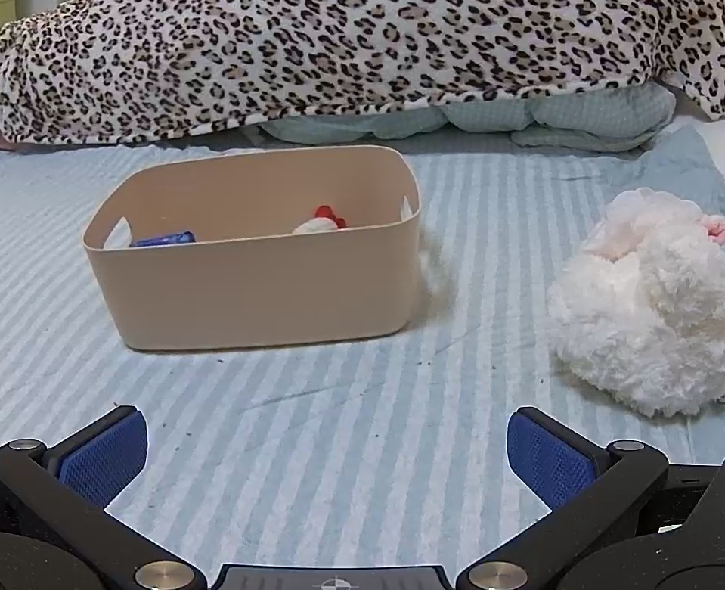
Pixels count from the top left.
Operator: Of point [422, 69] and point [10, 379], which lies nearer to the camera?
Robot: Point [10, 379]
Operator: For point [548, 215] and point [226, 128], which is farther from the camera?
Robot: Point [226, 128]
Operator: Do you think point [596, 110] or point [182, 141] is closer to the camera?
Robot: Point [596, 110]
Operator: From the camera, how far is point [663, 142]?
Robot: About 31 inches
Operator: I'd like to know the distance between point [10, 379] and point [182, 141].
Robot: About 24 inches
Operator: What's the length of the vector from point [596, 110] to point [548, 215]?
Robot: About 10 inches
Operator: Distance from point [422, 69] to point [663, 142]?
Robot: About 16 inches
